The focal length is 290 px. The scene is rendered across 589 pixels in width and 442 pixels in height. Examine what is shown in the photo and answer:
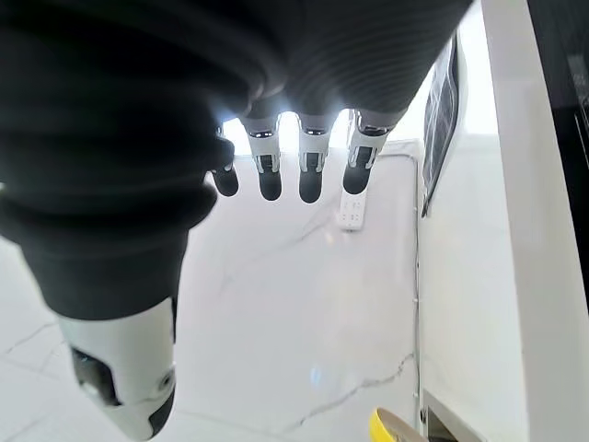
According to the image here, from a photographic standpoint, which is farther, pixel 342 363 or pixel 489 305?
pixel 342 363

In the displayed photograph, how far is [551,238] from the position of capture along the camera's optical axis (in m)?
0.241

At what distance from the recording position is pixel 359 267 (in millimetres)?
752

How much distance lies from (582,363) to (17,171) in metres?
0.330

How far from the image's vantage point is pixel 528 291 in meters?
0.236

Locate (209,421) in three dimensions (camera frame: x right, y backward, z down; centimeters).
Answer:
(-17.8, -72.4, 46.0)

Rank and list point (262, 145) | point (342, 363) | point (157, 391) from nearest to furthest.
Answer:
point (157, 391), point (262, 145), point (342, 363)

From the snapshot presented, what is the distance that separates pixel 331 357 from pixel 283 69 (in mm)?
723

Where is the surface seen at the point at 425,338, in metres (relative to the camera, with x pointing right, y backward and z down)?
(0.300, -0.607, 0.214)

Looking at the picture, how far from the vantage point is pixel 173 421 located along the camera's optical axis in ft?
2.459

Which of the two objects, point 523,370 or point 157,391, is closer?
point 157,391

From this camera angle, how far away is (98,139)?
0.148ft

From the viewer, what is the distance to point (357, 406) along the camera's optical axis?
651 mm

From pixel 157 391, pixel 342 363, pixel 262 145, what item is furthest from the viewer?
pixel 342 363

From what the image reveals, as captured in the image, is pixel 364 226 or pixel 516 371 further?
pixel 364 226

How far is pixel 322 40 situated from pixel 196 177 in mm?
40

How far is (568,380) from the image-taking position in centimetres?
21.2

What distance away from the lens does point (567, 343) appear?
0.719 ft

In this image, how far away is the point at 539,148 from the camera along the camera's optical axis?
0.864 feet

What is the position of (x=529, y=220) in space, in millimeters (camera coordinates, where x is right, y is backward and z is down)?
(211, -249, -13)

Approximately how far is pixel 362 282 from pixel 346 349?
0.166m

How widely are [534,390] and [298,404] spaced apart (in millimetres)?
564

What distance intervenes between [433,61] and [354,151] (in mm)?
83
